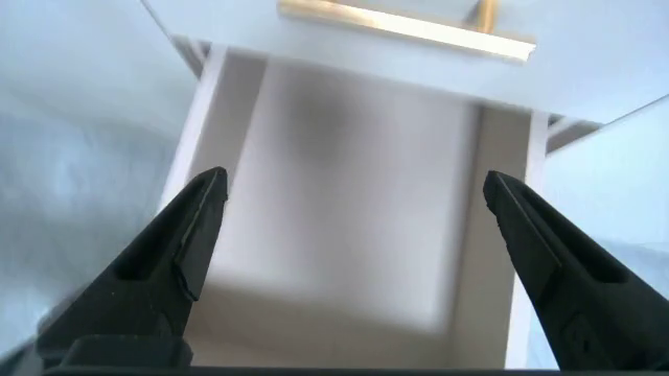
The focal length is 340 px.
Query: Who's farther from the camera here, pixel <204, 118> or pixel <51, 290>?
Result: Pixel <51, 290>.
